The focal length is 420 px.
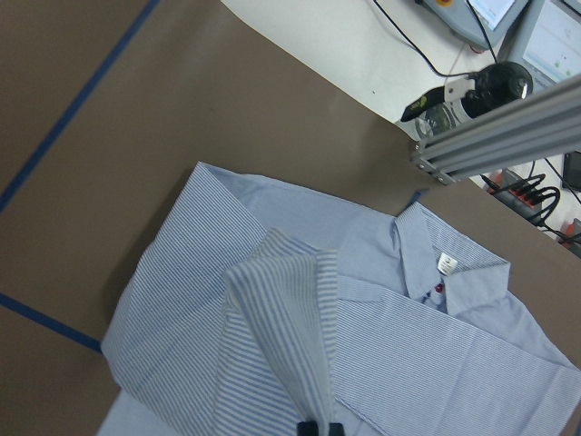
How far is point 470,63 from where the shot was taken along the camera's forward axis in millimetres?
728

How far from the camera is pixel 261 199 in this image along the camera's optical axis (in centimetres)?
49.3

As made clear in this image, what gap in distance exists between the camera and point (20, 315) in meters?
0.414

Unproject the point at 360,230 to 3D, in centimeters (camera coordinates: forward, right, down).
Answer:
(52.6, 8.7, 1.2)

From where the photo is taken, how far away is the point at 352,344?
1.652 feet

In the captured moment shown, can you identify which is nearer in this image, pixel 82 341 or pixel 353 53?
pixel 82 341

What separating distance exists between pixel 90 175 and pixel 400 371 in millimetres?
424

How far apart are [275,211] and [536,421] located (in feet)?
1.496

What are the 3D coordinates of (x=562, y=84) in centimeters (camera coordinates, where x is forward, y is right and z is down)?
(35.2, 22.7, -11.4)

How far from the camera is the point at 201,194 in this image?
47.4 centimetres

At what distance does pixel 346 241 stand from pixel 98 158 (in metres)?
0.296

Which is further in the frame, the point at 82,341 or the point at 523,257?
the point at 523,257

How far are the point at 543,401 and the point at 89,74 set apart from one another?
70.3 centimetres

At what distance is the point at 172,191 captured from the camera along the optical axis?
0.466m

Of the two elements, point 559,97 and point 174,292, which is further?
point 174,292

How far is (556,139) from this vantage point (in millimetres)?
380

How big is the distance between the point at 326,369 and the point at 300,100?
41.2cm

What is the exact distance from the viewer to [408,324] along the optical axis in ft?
1.734

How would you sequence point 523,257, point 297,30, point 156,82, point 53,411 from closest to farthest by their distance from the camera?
point 53,411, point 156,82, point 523,257, point 297,30

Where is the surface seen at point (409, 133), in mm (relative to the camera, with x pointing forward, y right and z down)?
(561, 158, -115)

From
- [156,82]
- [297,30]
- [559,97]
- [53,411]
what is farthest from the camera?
[297,30]

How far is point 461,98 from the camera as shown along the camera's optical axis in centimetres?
47.1

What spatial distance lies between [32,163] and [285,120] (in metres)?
0.277
